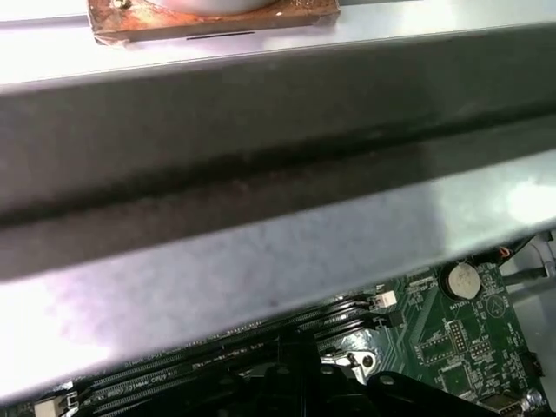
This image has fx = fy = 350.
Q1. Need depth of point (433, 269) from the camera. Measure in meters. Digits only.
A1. 0.191

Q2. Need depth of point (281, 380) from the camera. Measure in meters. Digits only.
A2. 0.101

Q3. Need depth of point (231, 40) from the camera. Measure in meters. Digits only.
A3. 0.218

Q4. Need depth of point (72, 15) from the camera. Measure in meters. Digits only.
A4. 0.200

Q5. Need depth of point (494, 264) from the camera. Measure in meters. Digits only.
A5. 0.200

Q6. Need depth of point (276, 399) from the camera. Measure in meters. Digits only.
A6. 0.092

